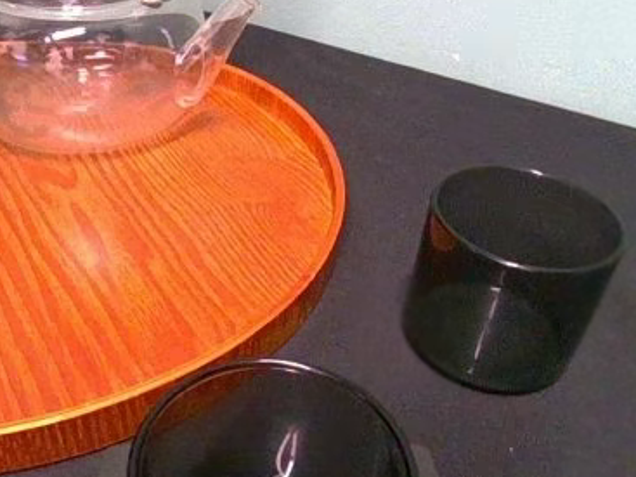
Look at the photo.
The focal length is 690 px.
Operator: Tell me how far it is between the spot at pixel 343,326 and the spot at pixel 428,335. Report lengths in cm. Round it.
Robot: 4 centimetres
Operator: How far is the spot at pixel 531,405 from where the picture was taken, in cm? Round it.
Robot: 26 centimetres
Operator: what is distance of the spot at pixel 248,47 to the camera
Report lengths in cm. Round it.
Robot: 54 centimetres
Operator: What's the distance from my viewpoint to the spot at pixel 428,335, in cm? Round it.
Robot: 27 centimetres
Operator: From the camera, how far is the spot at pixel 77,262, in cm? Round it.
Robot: 29 centimetres
